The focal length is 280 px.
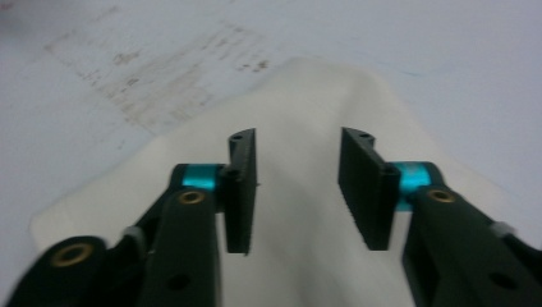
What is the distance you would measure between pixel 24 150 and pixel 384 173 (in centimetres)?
22.9

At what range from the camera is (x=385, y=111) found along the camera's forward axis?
197mm

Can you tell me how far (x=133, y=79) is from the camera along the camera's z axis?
0.22 m

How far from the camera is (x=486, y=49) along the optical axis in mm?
226

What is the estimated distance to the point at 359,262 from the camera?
148 mm

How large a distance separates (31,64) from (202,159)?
0.613 feet

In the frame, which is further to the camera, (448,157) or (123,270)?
(448,157)

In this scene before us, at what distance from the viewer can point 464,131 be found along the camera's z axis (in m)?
0.19

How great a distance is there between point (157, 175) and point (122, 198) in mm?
24

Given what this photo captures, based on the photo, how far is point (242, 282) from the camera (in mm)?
143

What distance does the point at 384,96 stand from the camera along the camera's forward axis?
20.4cm

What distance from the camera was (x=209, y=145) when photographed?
0.602 ft

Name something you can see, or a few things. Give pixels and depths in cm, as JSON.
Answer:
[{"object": "cloth", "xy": [307, 101], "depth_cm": 20.2}]

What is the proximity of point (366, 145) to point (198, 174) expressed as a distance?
0.181ft

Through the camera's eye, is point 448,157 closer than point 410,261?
No

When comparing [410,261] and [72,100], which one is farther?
[72,100]

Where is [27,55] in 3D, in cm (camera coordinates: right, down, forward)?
(-21.2, -8.5, 24.1)

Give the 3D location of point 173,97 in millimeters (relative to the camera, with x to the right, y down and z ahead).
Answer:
(-73, -41, 207)
